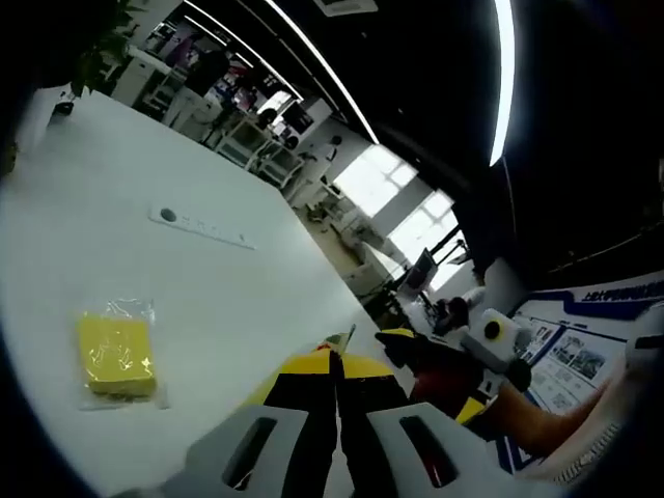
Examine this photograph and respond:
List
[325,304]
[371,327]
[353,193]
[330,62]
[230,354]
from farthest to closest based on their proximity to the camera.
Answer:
1. [353,193]
2. [330,62]
3. [371,327]
4. [325,304]
5. [230,354]

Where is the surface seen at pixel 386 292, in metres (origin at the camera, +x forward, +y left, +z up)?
(1.051, -0.248, -0.212)

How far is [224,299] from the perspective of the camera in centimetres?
34.7

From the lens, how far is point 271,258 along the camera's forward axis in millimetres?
591

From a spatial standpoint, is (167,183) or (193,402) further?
(167,183)

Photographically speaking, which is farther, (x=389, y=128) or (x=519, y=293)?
(x=389, y=128)

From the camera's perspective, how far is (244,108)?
268.8cm

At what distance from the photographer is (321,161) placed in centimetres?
339.6

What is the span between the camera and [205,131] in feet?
7.804

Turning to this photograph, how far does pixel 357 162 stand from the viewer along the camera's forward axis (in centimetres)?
555.8

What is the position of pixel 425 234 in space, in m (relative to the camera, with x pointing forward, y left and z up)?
(4.648, -2.018, 0.314)

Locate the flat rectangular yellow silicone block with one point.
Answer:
(115,356)

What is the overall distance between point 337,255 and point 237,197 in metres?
3.506

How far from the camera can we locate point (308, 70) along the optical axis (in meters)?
4.136

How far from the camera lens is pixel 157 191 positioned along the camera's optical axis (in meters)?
0.362

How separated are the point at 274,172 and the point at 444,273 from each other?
12.333ft

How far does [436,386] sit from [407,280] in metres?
0.724

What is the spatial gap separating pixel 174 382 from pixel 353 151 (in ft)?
20.065
